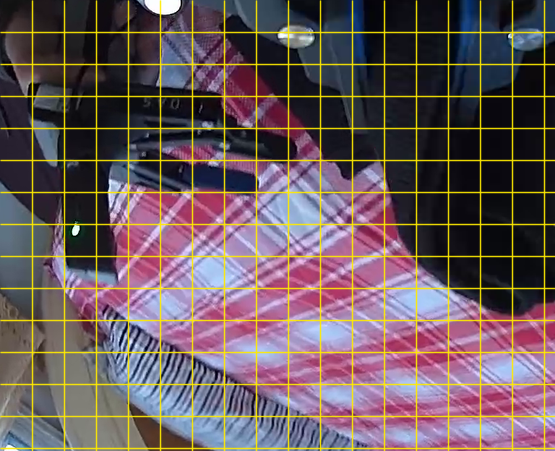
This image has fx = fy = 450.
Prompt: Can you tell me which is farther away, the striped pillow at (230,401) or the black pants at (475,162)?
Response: striped pillow

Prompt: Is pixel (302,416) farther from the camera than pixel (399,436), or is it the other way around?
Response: pixel (302,416)

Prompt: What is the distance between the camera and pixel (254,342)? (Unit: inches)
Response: 25.7

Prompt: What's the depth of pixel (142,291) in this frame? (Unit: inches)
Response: 24.4

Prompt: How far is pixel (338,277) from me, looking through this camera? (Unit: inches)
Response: 17.6

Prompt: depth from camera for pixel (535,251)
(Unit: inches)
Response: 4.4

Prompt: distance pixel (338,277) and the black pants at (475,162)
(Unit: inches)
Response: 13.4

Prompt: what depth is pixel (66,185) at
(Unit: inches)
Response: 9.0

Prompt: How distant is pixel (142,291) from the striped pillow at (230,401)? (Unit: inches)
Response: 13.8

